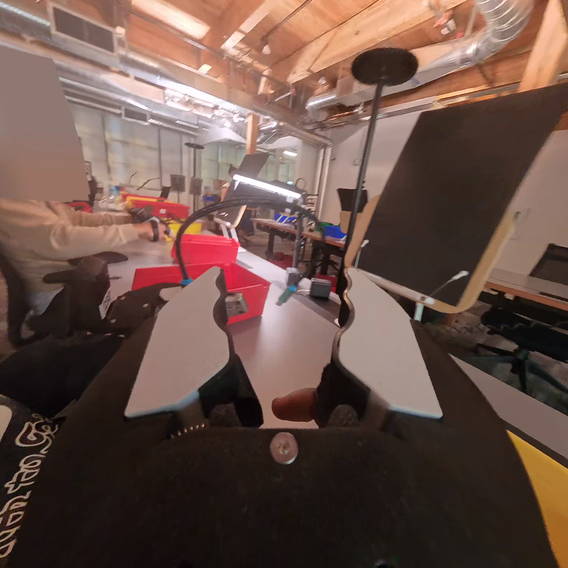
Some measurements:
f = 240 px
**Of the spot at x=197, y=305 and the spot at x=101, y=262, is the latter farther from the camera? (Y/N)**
Y

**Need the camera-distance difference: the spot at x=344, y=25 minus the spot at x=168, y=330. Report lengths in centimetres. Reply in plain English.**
The range offset of the spot at x=344, y=25 beyond the spot at x=168, y=330 is 320.1cm.

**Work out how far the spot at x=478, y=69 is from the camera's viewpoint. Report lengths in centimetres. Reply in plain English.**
From the lens, the spot at x=478, y=69 is about 310.1cm away.

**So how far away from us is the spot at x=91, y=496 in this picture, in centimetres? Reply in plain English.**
The depth at the spot at x=91, y=496 is 4.6cm.

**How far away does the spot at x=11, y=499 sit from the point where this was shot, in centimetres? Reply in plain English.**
In camera coordinates, the spot at x=11, y=499 has a depth of 22.5cm.

